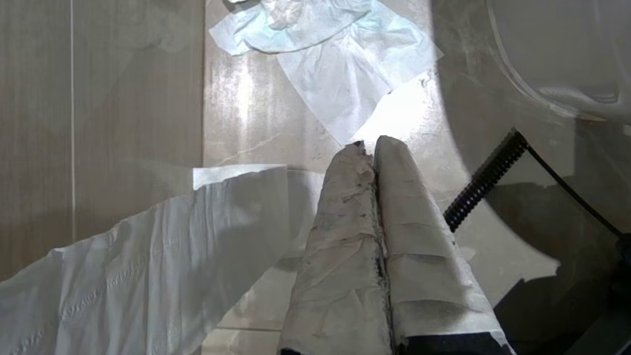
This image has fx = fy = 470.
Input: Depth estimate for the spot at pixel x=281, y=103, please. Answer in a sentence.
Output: In camera coordinates, the spot at pixel x=281, y=103 has a depth of 58.6 cm.
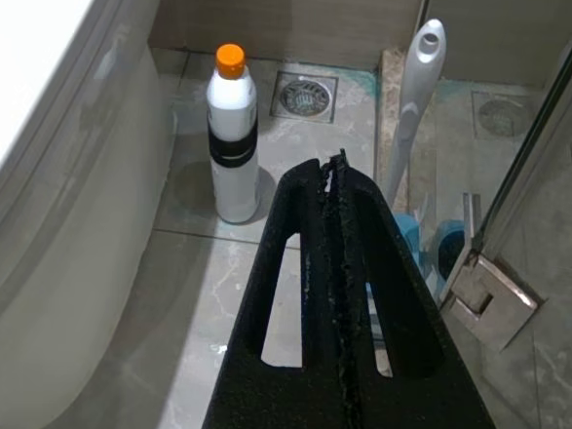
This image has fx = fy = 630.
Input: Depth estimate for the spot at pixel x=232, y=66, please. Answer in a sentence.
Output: In camera coordinates, the spot at pixel x=232, y=66 has a depth of 67.5 cm.
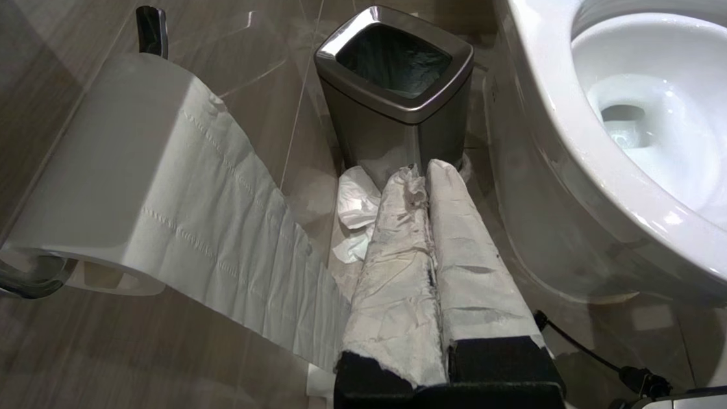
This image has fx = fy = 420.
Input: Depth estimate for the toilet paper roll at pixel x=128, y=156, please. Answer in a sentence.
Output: In camera coordinates, the toilet paper roll at pixel x=128, y=156 has a depth of 18.8 cm.
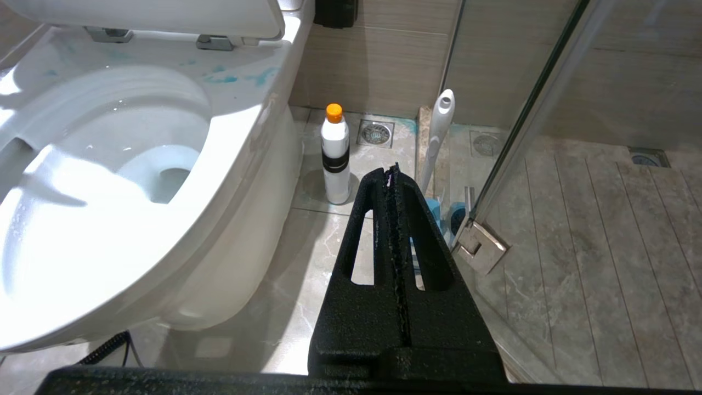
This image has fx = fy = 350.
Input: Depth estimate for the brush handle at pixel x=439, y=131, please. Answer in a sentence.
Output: In camera coordinates, the brush handle at pixel x=439, y=131 has a depth of 46.8 cm.
